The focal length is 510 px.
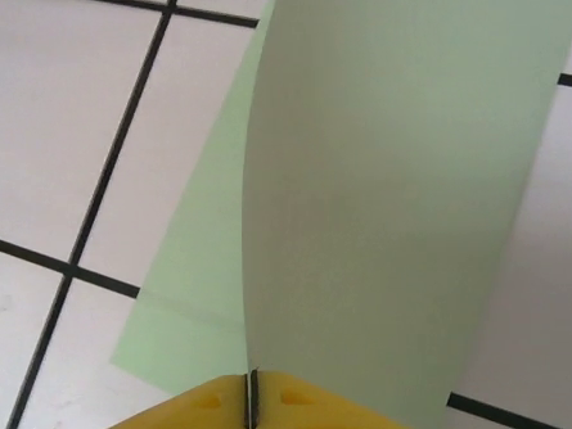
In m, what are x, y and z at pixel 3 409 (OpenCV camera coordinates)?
(-0.092, 0.063, 0.156)

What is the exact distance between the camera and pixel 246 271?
15.7 cm

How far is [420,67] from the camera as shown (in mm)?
165

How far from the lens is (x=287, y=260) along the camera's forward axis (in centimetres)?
15.5

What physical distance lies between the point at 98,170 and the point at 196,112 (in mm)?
40

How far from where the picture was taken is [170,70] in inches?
6.96

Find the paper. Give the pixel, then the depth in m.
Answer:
(409,147), 0.159 m

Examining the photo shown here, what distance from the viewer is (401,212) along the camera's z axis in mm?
155

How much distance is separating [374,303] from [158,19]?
0.411ft

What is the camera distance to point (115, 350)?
0.157 metres

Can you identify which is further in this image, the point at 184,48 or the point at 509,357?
the point at 184,48

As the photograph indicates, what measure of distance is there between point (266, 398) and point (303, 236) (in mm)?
80

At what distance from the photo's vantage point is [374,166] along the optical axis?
6.25 inches

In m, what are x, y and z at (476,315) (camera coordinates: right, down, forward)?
(0.053, 0.028, 0.147)

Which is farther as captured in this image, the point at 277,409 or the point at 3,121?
the point at 3,121

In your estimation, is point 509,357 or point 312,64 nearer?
point 509,357

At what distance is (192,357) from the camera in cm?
15.4
